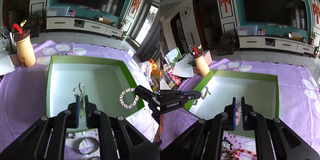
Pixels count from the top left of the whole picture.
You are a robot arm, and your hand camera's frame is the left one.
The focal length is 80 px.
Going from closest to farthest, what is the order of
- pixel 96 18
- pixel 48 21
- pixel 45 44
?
1. pixel 45 44
2. pixel 48 21
3. pixel 96 18

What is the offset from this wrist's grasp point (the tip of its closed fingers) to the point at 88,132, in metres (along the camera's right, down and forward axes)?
(0.019, 0.115, 0.042)

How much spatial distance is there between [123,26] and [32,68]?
8.761 ft

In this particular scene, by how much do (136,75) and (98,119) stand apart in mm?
439

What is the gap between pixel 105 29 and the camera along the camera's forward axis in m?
1.531

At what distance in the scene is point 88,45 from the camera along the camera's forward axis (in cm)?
42.6

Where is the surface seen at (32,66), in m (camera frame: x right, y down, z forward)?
(-0.194, -0.055, 0.262)

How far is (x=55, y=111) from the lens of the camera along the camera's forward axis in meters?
0.190

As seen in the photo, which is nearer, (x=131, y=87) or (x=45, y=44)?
(x=131, y=87)

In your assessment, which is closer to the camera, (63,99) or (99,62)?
(63,99)

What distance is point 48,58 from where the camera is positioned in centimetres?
30.2

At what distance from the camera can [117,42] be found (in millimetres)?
1789

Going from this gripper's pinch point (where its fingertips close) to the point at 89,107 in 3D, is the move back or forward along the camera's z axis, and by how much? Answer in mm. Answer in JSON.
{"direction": "back", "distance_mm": 44}

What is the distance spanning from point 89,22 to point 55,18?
0.760 m

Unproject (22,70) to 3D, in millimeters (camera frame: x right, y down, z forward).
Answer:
(-232, -36, 239)

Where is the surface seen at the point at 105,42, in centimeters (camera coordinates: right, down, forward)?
(59.1, -89.5, 156.2)

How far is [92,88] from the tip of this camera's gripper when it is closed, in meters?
0.130

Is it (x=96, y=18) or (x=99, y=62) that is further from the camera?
(x=96, y=18)

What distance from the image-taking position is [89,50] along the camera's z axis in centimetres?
39.2

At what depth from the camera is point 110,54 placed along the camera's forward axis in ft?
1.366

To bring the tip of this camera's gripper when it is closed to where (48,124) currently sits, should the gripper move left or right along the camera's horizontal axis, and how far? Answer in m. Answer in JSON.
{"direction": "left", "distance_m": 0.035}

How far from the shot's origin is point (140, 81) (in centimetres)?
34.1

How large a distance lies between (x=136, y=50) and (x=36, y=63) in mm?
2806

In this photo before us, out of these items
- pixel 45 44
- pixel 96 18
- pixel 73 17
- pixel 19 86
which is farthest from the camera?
pixel 96 18

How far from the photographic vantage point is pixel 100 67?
0.954 feet

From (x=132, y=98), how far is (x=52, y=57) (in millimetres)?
309

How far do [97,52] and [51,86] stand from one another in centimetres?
32.0
